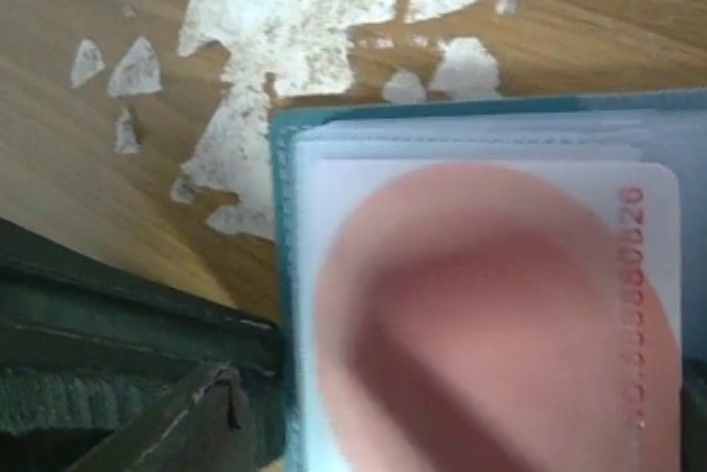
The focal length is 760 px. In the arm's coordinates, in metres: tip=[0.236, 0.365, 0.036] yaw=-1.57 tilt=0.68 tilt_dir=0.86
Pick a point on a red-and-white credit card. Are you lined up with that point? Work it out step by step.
Red-and-white credit card: at (486, 337)
Spot straight below the gripper: (469, 396)
Error right in the picture ~ 0.002 m
Error up in the picture ~ 0.008 m
Picture right, in the arm's axes = (cos(yaw), sin(yaw)) = (cos(-1.57), sin(-1.57)) = (0.001, -1.000)
Picture up, in the arm's axes = (-sin(yaw), cos(yaw)) = (1.000, 0.001)
Move = error right * picture right + error up * picture up = 0.002 * (0.001, -1.000) + 0.008 * (1.000, 0.001) = (0.008, -0.002) m
New position = tip + move = (0.236, 0.365) + (0.008, -0.002) = (0.244, 0.363) m
Length of the move = sqrt(0.008**2 + (-0.002)**2) = 0.008 m
Lined up (within 0.02 m)? 0.008 < 0.02, so yes
